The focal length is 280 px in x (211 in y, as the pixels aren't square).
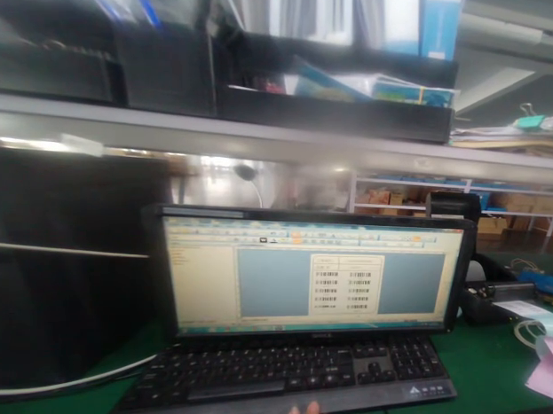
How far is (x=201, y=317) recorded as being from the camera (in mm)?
459

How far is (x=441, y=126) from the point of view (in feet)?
1.000

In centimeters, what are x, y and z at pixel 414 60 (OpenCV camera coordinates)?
(15.4, -22.4, 32.2)

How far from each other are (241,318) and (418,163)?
1.311 feet

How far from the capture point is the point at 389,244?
389 millimetres

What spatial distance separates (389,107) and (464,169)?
0.158 metres

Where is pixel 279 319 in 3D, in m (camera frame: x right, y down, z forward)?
(0.000, 0.231, 0.439)

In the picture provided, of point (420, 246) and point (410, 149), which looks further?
point (420, 246)

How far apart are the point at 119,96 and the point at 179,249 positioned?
0.747 ft

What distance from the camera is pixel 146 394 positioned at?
0.411 m

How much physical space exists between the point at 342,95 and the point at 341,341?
0.484 metres

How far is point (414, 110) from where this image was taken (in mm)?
308

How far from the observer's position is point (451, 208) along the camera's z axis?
77.4cm

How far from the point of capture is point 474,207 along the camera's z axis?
75.9 centimetres

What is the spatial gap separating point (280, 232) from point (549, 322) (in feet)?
1.697

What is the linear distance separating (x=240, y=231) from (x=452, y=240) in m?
0.306

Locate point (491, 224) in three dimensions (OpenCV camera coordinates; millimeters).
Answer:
(3661, 322, 4069)

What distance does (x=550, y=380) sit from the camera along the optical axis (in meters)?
0.294

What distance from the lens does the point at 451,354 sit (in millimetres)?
415
